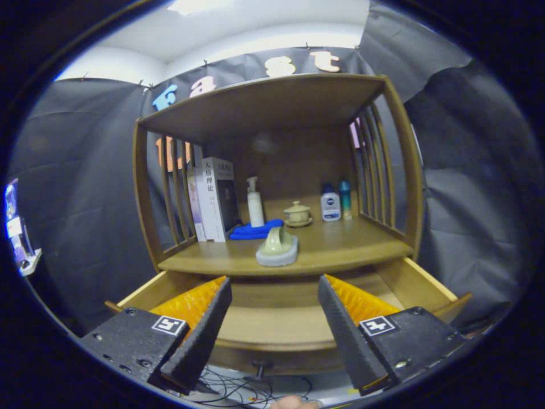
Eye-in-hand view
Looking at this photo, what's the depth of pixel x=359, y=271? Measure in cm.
Approx. 39.9 cm
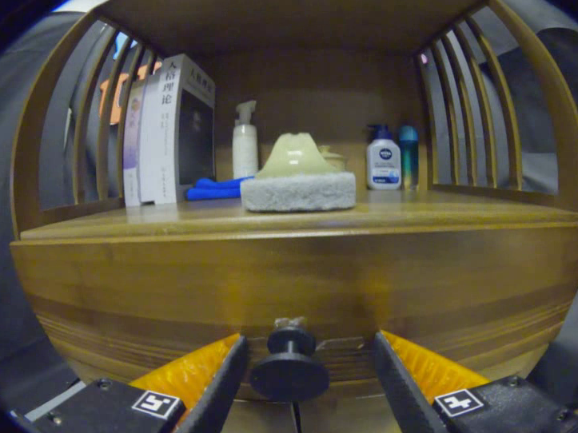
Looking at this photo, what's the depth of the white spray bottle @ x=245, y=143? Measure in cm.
Approx. 41.9 cm
